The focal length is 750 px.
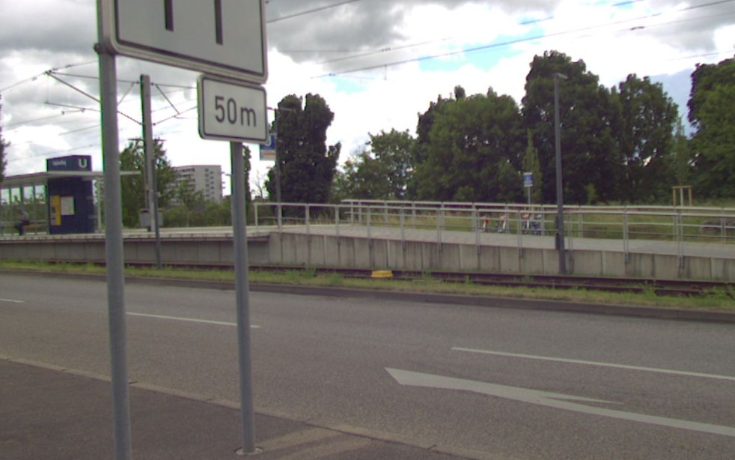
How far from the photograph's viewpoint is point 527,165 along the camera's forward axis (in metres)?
43.3

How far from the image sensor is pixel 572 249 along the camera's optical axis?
58.5 feet

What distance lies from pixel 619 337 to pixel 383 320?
3232 mm

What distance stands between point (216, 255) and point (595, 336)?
18.7 meters

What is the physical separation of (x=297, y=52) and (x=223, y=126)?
56 centimetres

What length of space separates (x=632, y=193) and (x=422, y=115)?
14.6 meters

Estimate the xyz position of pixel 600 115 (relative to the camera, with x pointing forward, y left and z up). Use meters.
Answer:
(43.73, -13.77, 6.56)

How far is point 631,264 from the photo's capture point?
670 inches

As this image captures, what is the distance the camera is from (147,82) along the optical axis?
31.1 m

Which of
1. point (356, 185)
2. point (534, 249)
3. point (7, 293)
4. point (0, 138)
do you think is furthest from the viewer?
point (356, 185)

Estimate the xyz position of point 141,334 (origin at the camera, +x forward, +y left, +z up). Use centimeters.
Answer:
(982, 295, -132)

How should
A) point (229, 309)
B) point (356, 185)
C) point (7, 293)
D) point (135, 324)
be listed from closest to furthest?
point (135, 324)
point (229, 309)
point (7, 293)
point (356, 185)

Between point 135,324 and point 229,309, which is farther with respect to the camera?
point 229,309

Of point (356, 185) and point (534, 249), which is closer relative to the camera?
point (534, 249)

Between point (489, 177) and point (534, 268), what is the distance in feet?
83.6

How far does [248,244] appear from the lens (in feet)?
81.4

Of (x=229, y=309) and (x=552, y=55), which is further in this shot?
(x=552, y=55)

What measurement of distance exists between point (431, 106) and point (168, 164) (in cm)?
1910

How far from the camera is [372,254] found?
851 inches

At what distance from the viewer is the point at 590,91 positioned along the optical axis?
43476 mm

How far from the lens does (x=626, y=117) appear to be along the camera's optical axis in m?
45.2

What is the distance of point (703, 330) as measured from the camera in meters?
9.01

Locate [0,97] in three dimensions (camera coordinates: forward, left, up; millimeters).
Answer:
(27365, 13460, 4739)
